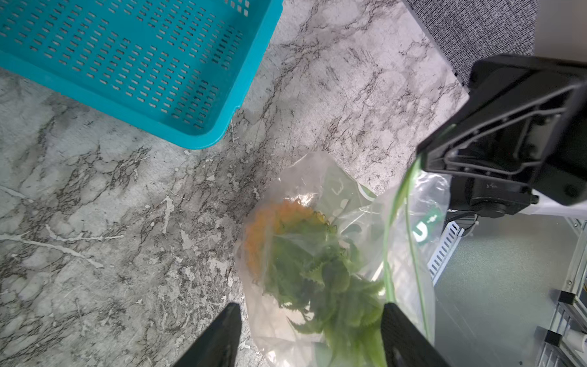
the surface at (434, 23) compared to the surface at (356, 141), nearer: the surface at (356, 141)
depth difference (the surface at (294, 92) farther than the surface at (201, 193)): 5.2 cm
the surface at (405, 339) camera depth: 6.9 cm
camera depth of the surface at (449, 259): 43.3 cm
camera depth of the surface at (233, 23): 35.2 cm
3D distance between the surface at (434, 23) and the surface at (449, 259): 51.3 cm
